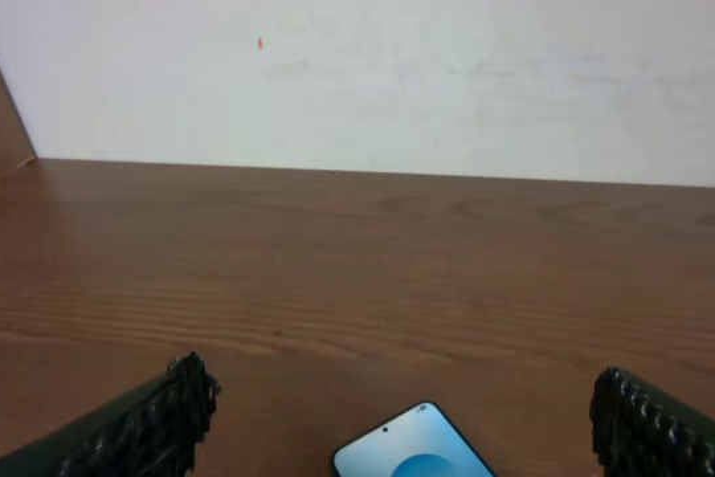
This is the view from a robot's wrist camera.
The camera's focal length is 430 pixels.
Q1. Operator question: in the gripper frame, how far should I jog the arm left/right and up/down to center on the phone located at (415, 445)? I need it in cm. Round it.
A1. You'd move 1 cm right and 15 cm down.

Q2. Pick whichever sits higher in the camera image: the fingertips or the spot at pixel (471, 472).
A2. The fingertips are higher in the camera image.

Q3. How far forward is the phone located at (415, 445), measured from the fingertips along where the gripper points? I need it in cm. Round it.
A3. Close to 10 cm.

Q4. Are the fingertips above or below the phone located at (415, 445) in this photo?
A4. The fingertips appear above the phone located at (415, 445) in the photo.

